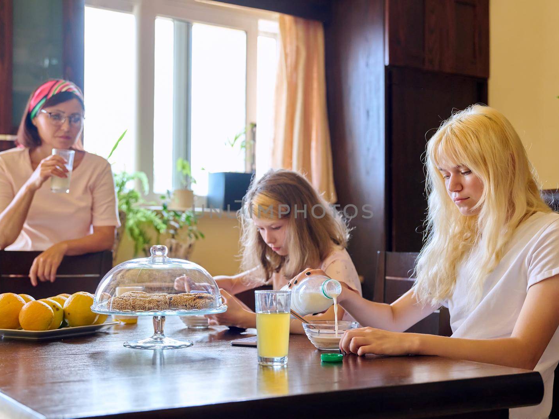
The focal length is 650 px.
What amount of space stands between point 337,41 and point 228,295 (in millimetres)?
2736

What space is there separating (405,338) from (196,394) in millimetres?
460

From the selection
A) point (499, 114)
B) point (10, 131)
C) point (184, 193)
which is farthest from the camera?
point (184, 193)

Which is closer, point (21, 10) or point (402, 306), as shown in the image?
point (402, 306)

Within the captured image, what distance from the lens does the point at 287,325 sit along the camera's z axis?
106 centimetres

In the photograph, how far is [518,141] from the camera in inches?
57.2

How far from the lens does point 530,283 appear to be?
4.31 ft

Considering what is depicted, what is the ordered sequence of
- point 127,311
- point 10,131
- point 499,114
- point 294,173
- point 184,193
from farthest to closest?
point 184,193
point 10,131
point 294,173
point 499,114
point 127,311

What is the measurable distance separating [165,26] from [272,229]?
7.22 feet

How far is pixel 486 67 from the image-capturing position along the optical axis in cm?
400

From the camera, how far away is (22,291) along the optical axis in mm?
1962

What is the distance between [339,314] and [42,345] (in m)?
0.82

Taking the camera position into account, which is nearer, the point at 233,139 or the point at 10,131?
the point at 10,131

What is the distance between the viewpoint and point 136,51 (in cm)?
368

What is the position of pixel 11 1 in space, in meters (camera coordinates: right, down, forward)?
(-1.23, -0.95, 3.00)

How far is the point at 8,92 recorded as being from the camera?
9.89ft

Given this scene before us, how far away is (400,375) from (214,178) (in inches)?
114

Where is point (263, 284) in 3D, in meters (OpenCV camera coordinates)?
(-0.06, 0.26, 2.27)

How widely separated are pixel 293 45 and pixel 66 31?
1378 mm

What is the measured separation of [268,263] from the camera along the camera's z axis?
2240 mm

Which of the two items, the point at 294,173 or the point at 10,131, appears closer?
the point at 294,173

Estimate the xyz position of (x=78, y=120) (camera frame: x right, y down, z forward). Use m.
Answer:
(-0.77, -0.34, 2.52)

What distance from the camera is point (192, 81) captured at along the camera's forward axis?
3.90m
